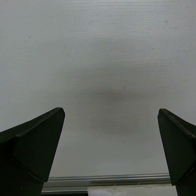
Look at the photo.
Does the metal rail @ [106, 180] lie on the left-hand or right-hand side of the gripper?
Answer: left
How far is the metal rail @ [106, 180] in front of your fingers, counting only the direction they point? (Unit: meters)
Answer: 0.007 m
